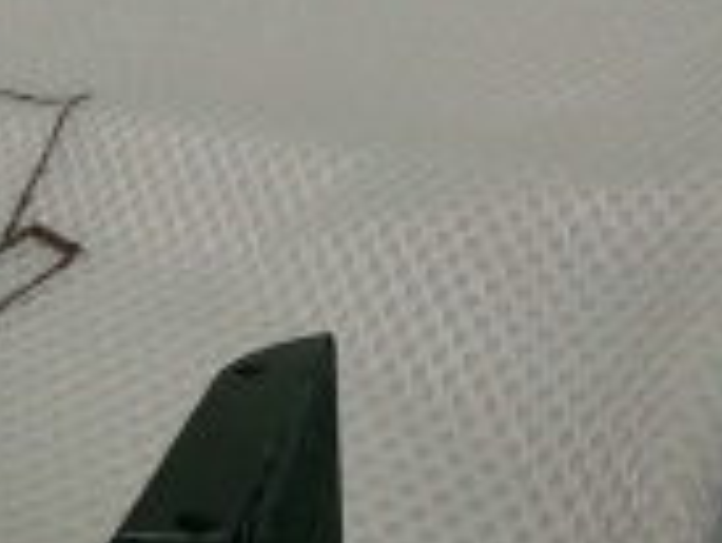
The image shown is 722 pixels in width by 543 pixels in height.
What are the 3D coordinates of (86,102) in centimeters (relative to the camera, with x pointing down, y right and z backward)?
(-3.2, -5.2, -23.3)

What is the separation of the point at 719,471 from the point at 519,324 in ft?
0.130

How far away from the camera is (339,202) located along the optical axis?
7.77 inches

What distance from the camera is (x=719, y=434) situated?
14.8 centimetres

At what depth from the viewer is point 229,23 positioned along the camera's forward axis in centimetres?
24.6

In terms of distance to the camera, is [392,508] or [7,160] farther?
[7,160]

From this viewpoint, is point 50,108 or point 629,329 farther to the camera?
point 50,108

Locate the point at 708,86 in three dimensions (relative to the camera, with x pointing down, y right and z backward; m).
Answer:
(-0.032, 0.061, -0.197)

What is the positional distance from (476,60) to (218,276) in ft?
0.214

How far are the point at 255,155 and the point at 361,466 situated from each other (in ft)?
0.229

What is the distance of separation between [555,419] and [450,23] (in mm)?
98

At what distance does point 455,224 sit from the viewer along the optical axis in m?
0.188

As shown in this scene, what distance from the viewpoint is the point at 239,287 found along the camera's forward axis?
0.192 m

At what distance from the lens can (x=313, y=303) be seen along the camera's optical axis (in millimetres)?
185

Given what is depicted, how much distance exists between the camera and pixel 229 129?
0.215 meters

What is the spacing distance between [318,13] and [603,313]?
103mm

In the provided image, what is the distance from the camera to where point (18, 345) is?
0.195 m

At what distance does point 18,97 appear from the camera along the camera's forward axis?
0.241 meters

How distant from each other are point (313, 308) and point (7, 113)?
8.9cm

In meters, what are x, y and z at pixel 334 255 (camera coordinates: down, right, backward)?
(-0.002, -0.004, -0.190)
